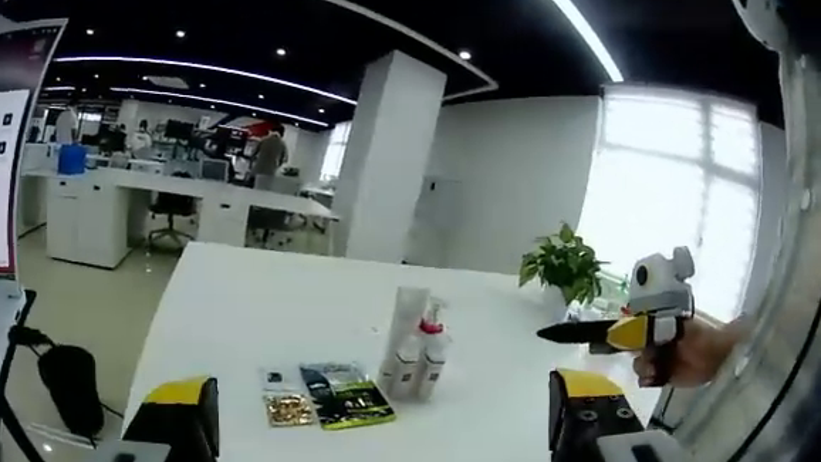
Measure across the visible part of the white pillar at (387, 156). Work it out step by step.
Actual size: about 84.4 cm
Opposite edges: (347, 147), (425, 166)
Size in the image = sqrt((425 - 347)^2 + (166 - 147)^2) = 80 px
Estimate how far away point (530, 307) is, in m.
1.148
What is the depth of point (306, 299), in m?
0.756
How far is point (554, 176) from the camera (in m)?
2.490
